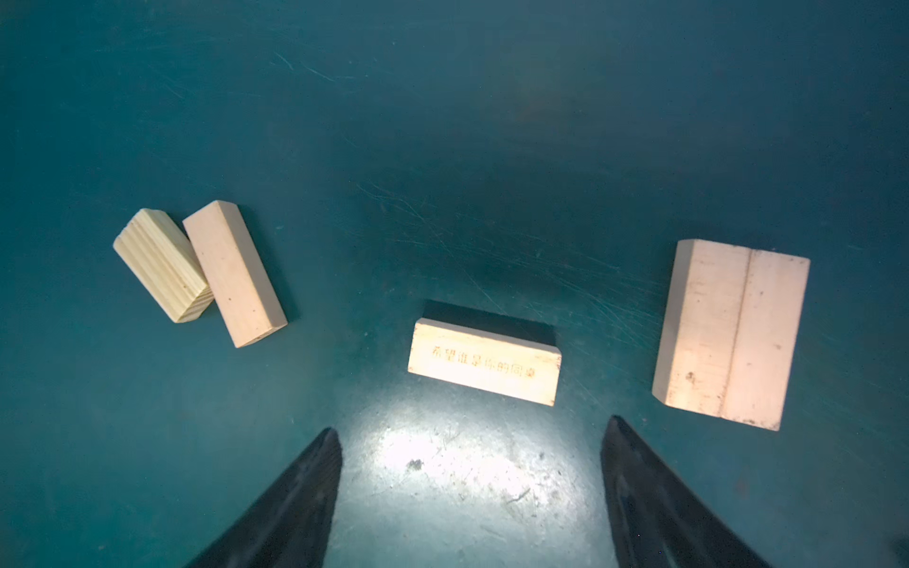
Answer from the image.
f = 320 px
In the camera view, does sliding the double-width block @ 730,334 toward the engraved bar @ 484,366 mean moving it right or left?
Left

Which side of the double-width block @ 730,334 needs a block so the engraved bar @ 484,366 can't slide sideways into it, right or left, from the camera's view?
Left

